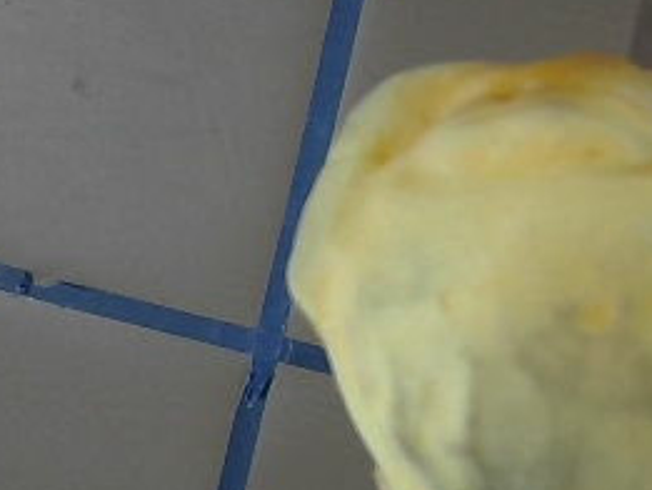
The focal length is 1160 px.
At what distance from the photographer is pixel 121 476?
457 millimetres

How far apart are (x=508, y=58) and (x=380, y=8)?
4.5cm

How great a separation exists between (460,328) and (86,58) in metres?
0.29

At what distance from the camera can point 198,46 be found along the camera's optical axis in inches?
15.55

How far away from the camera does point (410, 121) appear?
0.16 metres

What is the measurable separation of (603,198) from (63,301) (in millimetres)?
330

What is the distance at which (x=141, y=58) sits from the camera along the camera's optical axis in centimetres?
40.0

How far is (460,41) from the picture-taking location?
37.9 centimetres

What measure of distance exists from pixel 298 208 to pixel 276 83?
0.04 metres

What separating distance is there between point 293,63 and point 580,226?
0.882 ft

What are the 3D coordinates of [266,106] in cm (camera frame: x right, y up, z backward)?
(-2.0, 4.7, -39.8)

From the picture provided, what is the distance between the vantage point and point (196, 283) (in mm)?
425

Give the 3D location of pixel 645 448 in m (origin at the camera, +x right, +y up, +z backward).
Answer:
(0.035, -0.023, -0.127)

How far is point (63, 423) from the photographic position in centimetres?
45.3

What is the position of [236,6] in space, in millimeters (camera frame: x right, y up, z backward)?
(-30, 79, -388)

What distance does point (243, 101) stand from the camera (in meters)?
0.40

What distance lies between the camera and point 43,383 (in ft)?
1.47

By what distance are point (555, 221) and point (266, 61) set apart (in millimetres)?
270
